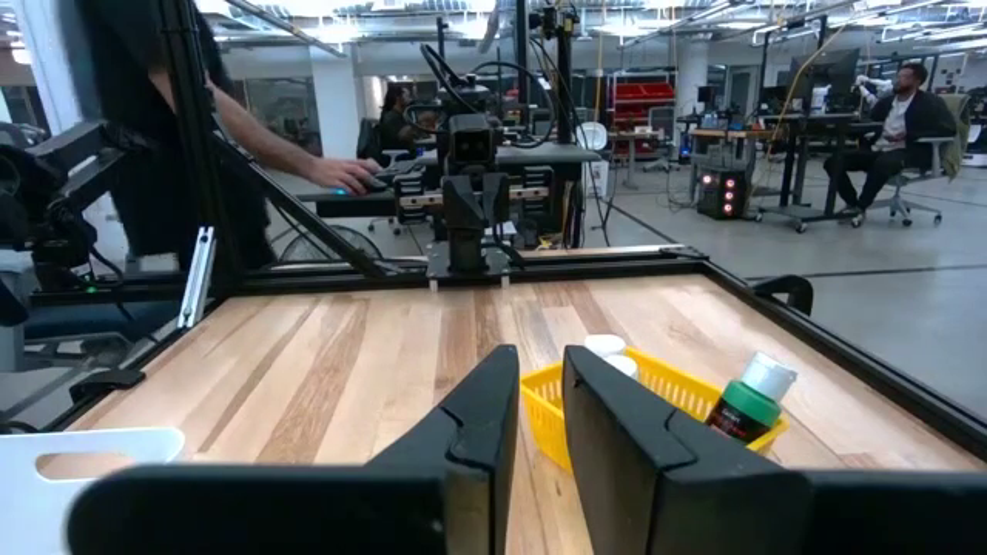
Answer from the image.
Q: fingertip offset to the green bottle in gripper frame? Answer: Head 0.143 meters right, 0.128 meters down and 0.161 meters forward.
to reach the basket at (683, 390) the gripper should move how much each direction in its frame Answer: I'd say 0.132 meters right, 0.154 meters down and 0.226 meters forward.
